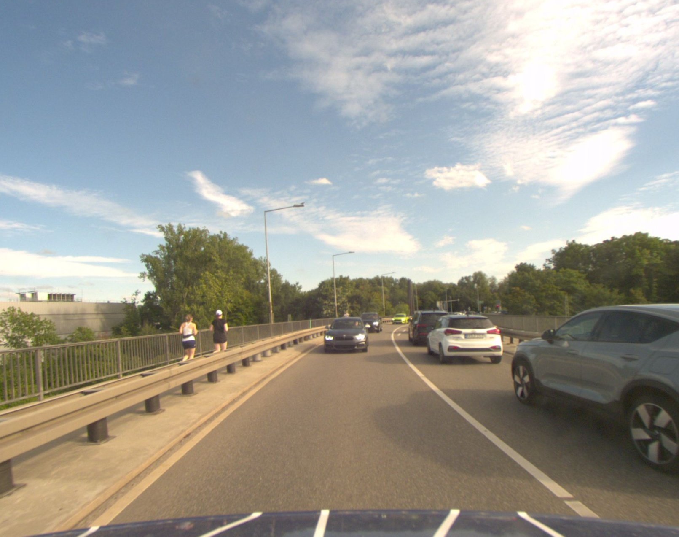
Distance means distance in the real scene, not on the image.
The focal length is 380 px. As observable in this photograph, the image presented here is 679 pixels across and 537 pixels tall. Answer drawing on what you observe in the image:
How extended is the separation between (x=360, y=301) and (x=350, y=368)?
5852 centimetres

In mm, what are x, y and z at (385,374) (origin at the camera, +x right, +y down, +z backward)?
(1241, 2911, -10334)

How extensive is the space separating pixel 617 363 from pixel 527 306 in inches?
2936

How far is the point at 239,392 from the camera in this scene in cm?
768

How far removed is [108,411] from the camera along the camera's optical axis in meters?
3.95

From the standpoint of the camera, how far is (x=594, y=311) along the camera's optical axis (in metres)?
59.1

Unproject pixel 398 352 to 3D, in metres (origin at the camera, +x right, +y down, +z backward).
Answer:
(2.41, 3.51, -15.76)

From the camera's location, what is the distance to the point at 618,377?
406 cm

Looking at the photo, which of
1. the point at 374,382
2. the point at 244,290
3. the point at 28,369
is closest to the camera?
the point at 28,369

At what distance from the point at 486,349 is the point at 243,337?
12144 mm

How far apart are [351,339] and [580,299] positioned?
74.8 m

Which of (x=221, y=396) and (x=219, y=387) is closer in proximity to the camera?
(x=221, y=396)

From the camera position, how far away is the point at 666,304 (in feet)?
241

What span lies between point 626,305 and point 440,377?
77096 millimetres

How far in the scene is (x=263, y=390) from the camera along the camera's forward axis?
26.8 feet

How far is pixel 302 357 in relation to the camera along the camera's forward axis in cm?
1465

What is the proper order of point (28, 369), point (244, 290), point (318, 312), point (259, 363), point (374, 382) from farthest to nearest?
point (244, 290), point (318, 312), point (259, 363), point (374, 382), point (28, 369)

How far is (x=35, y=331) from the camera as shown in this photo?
5500 centimetres

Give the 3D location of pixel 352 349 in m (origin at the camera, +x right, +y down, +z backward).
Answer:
(0.48, 3.39, -15.87)

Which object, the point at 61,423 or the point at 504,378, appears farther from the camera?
the point at 504,378

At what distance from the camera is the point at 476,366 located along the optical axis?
11.4 metres

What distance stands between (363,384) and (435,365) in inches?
153

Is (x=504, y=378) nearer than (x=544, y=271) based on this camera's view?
Yes
